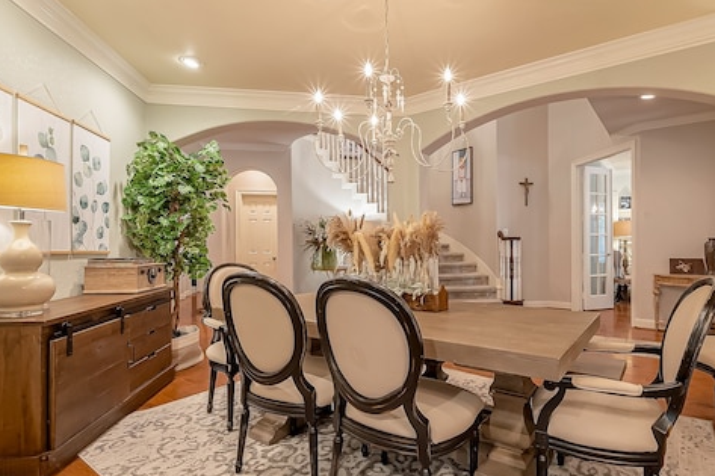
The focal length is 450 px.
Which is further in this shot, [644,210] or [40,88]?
[644,210]

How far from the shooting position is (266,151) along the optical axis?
25.2ft

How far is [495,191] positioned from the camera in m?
7.16

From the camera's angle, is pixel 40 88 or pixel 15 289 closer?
pixel 15 289

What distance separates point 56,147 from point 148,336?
143 centimetres

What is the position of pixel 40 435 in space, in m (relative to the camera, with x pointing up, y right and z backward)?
(-0.94, -1.51, -2.29)

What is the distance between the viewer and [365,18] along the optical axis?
2978 millimetres

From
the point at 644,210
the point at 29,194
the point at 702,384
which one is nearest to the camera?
the point at 29,194

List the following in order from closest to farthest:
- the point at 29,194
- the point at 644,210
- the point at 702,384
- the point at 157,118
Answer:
the point at 29,194 < the point at 702,384 < the point at 157,118 < the point at 644,210

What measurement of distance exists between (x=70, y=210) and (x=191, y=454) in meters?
1.89

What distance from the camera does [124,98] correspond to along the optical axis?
159 inches

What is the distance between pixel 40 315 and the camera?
2.39 meters

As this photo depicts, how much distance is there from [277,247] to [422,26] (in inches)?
238

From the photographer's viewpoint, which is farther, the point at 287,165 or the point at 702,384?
the point at 287,165

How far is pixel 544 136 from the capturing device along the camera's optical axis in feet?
23.2

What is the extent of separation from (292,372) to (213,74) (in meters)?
3.11

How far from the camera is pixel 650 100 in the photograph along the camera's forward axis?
4.44 m

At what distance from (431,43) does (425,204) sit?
2.19 metres

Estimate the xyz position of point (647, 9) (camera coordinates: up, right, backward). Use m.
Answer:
(1.51, 1.92, -2.79)

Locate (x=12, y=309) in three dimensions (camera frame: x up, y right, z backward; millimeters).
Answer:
(-341, -1688, -2312)

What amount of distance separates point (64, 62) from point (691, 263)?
6.51 m

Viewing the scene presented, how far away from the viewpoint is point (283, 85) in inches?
174

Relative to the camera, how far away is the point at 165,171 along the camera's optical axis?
395 cm
